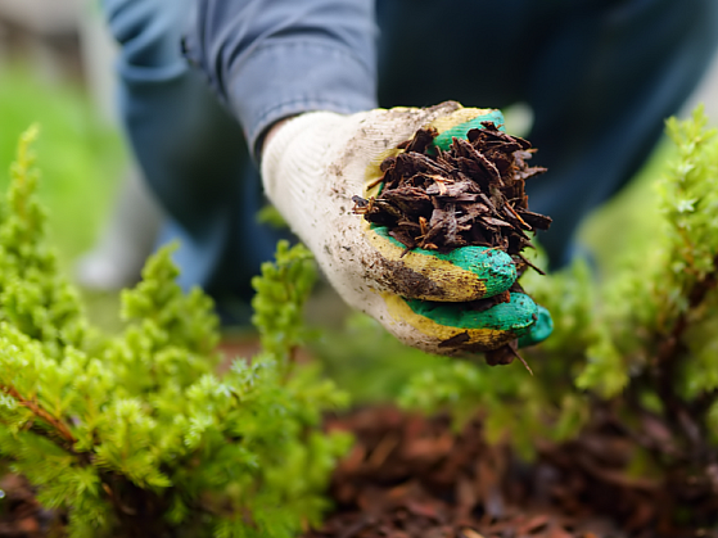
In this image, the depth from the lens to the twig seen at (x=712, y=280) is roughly 46.2 centimeters.
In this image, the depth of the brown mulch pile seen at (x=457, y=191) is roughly 34.9 centimeters.
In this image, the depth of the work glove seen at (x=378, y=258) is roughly 36.4 centimeters.
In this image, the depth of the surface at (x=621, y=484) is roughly 55.6 centimeters.
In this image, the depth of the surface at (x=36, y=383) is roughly 39.6 centimeters.
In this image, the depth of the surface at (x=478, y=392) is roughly 55.8 centimeters.
